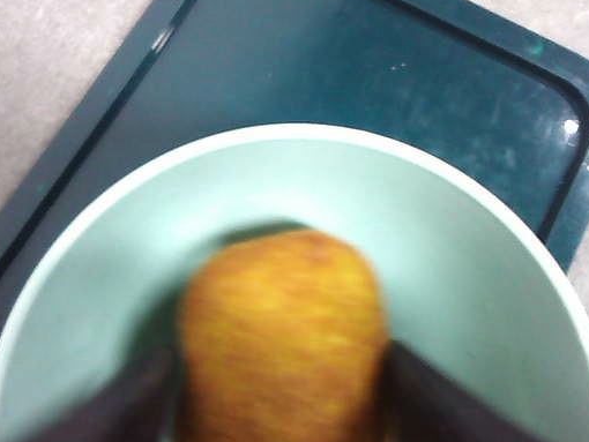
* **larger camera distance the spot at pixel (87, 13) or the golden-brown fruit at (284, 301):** spot at pixel (87, 13)
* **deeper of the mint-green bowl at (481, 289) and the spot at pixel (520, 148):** spot at pixel (520, 148)
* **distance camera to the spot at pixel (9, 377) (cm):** 10.3
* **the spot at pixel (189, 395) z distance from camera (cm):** 11.0
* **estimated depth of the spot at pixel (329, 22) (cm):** 19.2
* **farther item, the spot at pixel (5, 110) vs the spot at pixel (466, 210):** spot at pixel (5, 110)
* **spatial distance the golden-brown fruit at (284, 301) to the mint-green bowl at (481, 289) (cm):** 5.0
